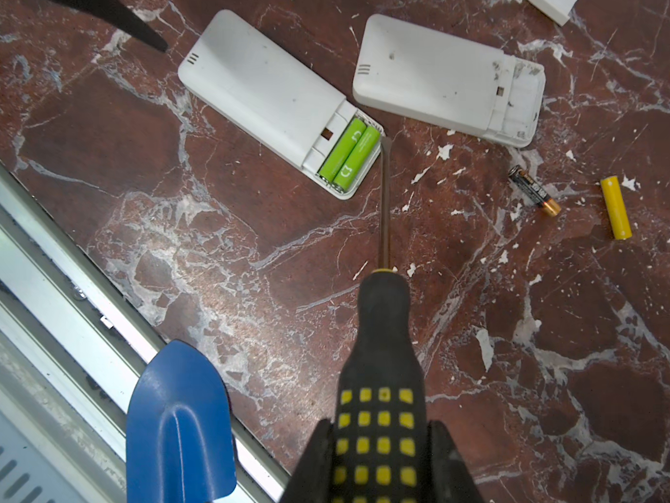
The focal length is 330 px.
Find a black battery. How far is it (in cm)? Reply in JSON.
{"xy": [533, 190], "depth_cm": 23.0}
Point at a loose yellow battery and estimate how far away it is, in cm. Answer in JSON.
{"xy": [615, 200], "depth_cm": 23.6}
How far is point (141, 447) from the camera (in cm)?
20.4
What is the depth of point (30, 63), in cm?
21.2
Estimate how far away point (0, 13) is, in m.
0.211
